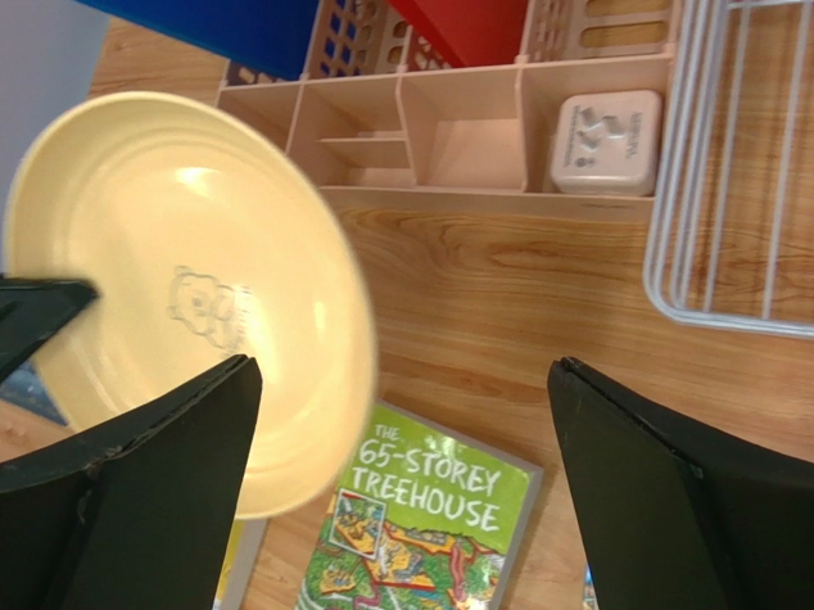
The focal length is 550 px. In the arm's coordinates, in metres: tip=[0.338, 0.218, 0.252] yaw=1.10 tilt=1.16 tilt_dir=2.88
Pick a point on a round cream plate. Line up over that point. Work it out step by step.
Round cream plate: pixel (164, 208)
Where the gripper would land: (566, 409)
Gap right in the image ≈ -0.135 m
Gap up in the image ≈ 0.084 m
Image right, in the arm's axes = (cos(yaw), sin(yaw)) = (cos(1.10), sin(1.10)) = (0.454, 0.891)
Image up, in the arm's axes = (-sin(yaw), cos(yaw)) = (-0.891, 0.454)
Move = gap right × image right + gap up × image up = -0.135 × (0.454, 0.891) + 0.084 × (-0.891, 0.454) = (-0.136, -0.082) m
Goal = tip + move = (0.338, 0.218) + (-0.136, -0.082) = (0.202, 0.136) m
Length of the move = √((-0.136)² + (-0.082)²) = 0.159 m
Lined up to begin with (within 0.02 m)? 0.159 ≥ 0.02, so no
